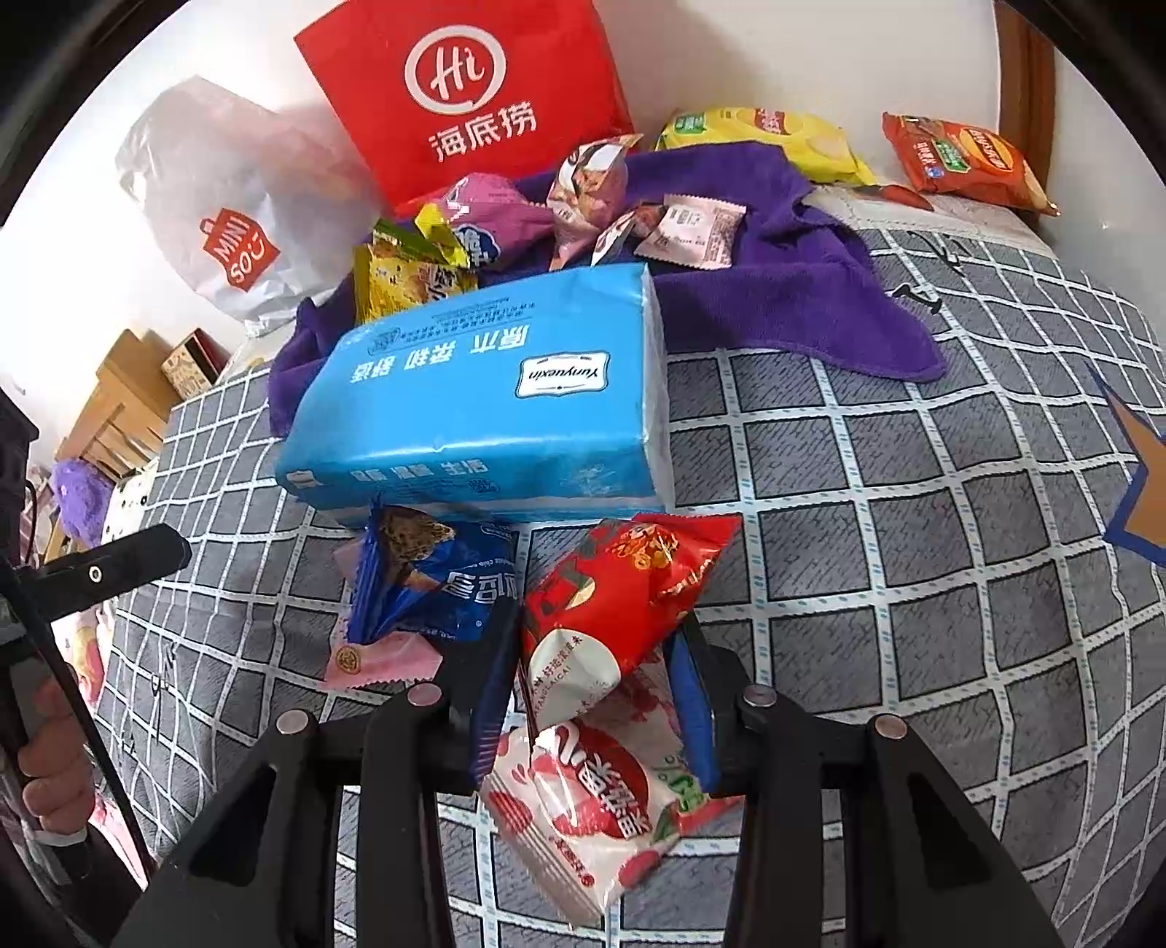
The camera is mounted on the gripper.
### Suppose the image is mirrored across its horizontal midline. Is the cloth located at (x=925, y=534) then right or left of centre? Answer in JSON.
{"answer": "right"}

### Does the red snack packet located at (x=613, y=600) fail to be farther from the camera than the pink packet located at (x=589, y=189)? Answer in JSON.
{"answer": "yes"}

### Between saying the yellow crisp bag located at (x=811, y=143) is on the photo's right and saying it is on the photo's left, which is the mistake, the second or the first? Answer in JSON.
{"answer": "the second"}

